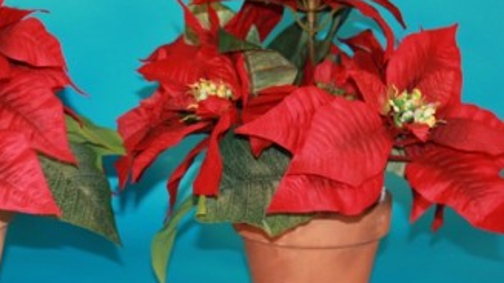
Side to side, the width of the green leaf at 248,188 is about 0.08 m.
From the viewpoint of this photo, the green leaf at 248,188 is 1.63 m away.
